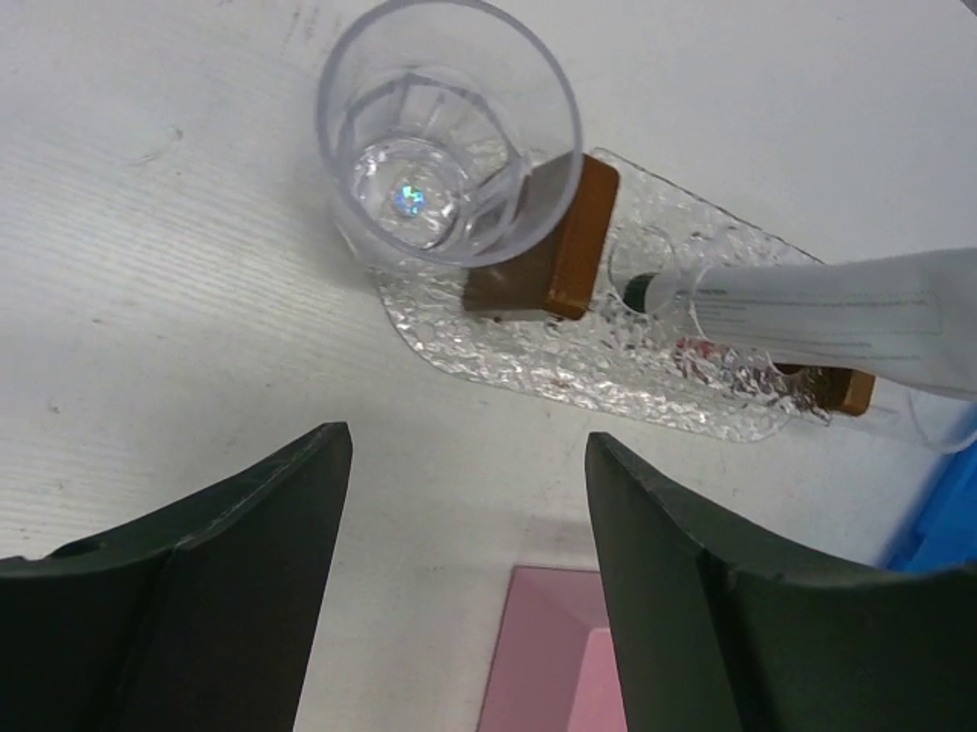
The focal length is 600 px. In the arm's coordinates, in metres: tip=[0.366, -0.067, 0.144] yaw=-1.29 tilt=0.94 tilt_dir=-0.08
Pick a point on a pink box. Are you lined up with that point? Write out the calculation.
Pink box: pixel (554, 670)
Where the gripper would land if lowered vertically: (350, 401)
Gap right in the image ≈ 0.076 m
Gap up in the image ≈ -0.115 m
Image right, in the arm's axes = (cos(yaw), sin(yaw)) = (cos(-1.29), sin(-1.29)) = (0.277, -0.961)
Image up, in the arm's axes = (-sin(yaw), cos(yaw)) = (0.961, 0.277)
Move = gap right · image right + gap up · image up = 0.076 · (0.277, -0.961) + (-0.115) · (0.961, 0.277) = (-0.089, -0.105) m
Target = tip + move = (0.366, -0.067) + (-0.089, -0.105) = (0.277, -0.172) m
Distance to move = √((-0.089)² + (-0.105)²) = 0.138 m
Lined up (within 0.02 m)? 0.138 ≥ 0.02, so no
